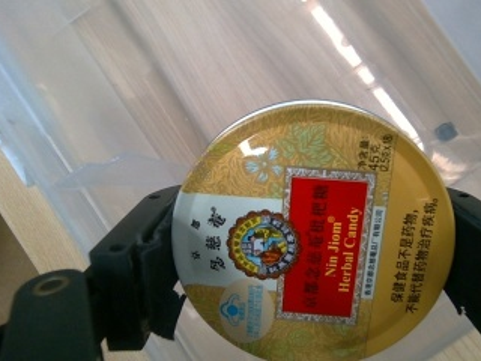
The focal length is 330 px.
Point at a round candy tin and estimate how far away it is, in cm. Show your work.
Pixel: (313, 221)
Edges: (173, 230), (453, 230)
Span in the image = 453 - 173 = 280 px
Real span ~ 5.9 cm
Depth = focal length * real span / span in the image = 330 * 5.9 / 280 = 7.0 cm
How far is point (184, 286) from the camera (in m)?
0.074
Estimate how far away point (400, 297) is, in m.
0.070
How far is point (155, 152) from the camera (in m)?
0.196
